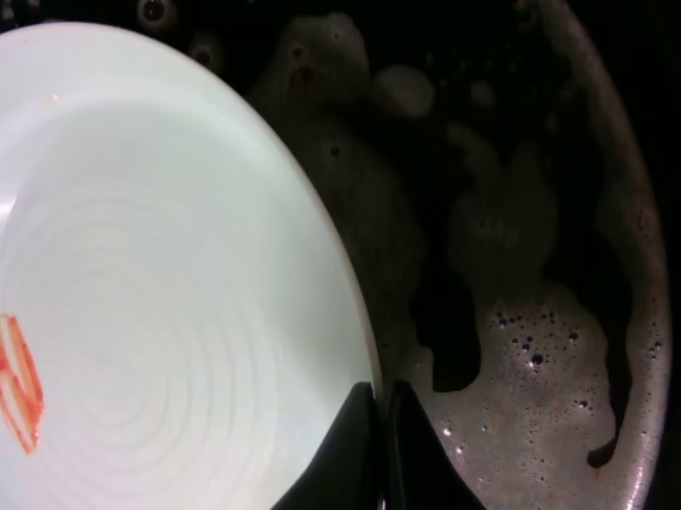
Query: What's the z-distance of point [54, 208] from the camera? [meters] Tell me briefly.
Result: The depth of point [54, 208] is 0.150m.
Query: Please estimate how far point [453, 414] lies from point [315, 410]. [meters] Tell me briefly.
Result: Going straight from point [453, 414] to point [315, 410] covers 0.039m.
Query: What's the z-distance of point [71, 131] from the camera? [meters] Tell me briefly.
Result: The depth at point [71, 131] is 0.145m.
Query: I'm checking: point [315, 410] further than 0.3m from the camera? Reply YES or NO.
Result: NO
